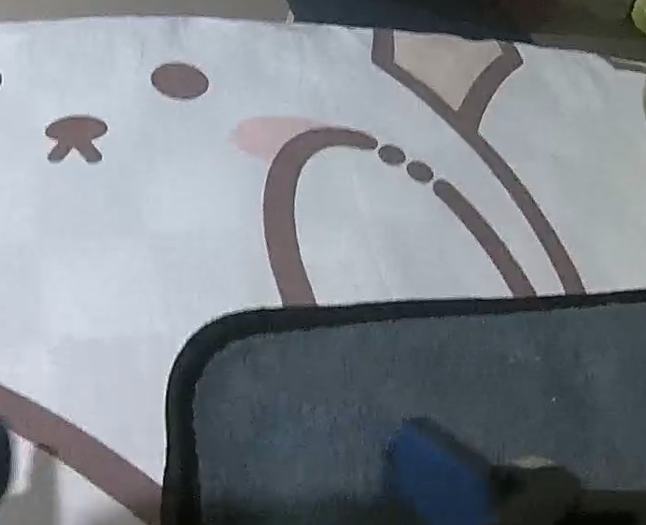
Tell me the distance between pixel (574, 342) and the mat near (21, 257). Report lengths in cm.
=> The distance is about 19.5 cm.
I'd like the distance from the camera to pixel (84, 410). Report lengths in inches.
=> 7.4 in or so.
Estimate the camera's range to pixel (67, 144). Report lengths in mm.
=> Approximately 248 mm.
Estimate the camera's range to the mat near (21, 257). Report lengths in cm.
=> It's about 21.4 cm away.
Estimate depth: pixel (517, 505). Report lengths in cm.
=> Somewhere near 9.3 cm.
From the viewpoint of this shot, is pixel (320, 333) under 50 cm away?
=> yes
